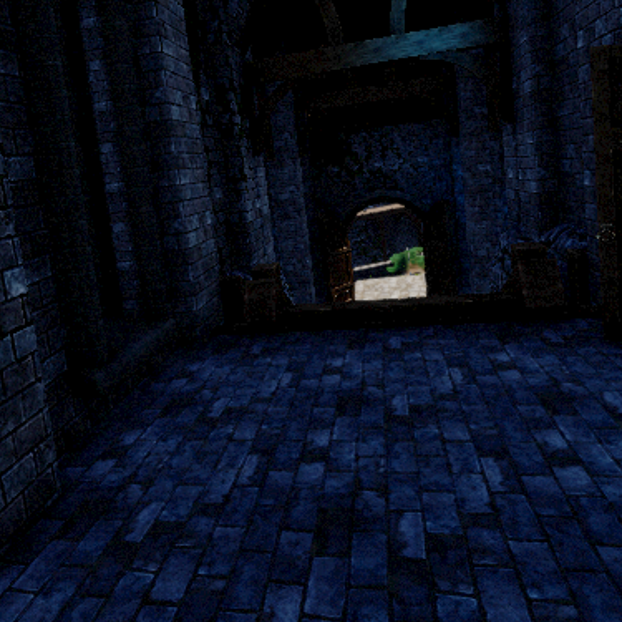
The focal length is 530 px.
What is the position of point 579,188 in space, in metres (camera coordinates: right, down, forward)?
(3.45, -1.66, 7.24)

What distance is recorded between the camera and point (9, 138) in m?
3.38

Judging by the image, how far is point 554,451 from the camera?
12.0 feet

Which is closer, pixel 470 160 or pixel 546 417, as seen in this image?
pixel 546 417

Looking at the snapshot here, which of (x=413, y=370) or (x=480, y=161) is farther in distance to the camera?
(x=480, y=161)

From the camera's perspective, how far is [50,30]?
345 cm

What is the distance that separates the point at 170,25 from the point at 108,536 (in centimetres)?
530

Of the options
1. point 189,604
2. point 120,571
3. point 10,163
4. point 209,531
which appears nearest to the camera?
point 189,604

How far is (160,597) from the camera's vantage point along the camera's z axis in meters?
2.65

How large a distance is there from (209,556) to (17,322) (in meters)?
1.73

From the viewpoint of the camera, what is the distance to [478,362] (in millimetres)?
5144

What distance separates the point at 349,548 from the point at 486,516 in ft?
2.48

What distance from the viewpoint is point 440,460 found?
3636 millimetres

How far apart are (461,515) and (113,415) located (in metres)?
2.94

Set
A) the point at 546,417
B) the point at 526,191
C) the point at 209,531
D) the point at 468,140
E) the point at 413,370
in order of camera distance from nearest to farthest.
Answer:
the point at 209,531, the point at 546,417, the point at 413,370, the point at 526,191, the point at 468,140

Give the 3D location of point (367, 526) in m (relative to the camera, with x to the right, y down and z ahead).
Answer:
(0.27, 1.12, 3.07)

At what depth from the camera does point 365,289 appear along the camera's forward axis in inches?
847

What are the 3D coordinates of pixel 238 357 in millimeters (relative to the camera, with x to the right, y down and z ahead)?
(-818, 470, 5808)

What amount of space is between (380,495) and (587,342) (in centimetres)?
311

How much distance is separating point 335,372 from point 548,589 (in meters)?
2.75

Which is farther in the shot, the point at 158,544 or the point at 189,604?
the point at 158,544

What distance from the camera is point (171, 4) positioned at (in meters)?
5.74

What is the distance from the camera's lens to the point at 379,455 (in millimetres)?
3737
